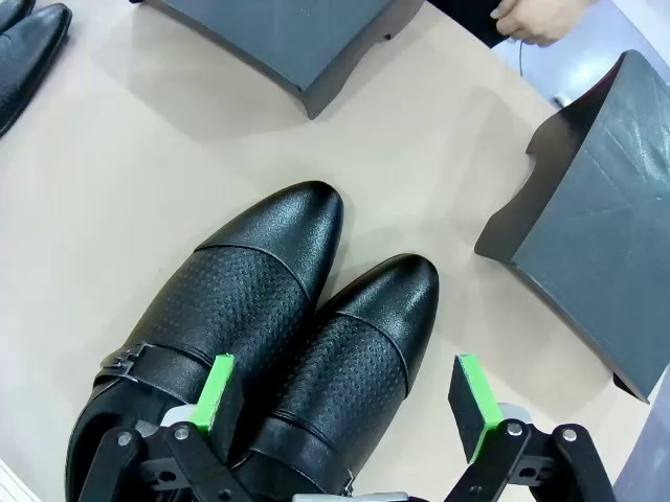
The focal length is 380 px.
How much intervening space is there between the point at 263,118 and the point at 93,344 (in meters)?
0.21

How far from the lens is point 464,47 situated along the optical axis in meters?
0.32

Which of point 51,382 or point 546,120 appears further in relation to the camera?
point 546,120

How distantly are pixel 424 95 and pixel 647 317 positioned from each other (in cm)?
26.6

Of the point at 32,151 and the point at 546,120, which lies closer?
the point at 32,151

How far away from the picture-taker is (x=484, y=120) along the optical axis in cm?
30.6

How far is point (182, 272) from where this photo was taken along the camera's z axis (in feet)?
0.70

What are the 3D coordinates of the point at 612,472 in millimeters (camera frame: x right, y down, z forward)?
(303, 233, 285)

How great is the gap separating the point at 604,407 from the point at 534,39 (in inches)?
18.53

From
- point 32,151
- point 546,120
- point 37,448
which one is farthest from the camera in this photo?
point 546,120

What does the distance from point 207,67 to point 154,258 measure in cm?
16.1

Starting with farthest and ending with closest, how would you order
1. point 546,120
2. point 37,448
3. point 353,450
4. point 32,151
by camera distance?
point 546,120
point 32,151
point 37,448
point 353,450

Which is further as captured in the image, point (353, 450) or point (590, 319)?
point (590, 319)

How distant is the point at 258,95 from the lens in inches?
10.81

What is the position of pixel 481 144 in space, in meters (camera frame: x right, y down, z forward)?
(0.125, -0.099, 0.301)

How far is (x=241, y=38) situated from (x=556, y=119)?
27.5 cm

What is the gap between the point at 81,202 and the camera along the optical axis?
241 millimetres

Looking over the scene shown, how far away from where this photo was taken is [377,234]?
0.898 ft

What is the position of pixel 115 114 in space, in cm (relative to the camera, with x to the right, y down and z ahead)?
(-17.7, -11.7, 25.4)

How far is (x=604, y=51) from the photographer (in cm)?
139.6

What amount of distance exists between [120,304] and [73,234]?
2.67 inches

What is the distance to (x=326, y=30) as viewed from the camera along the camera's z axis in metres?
0.21

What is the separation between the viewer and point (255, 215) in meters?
0.23
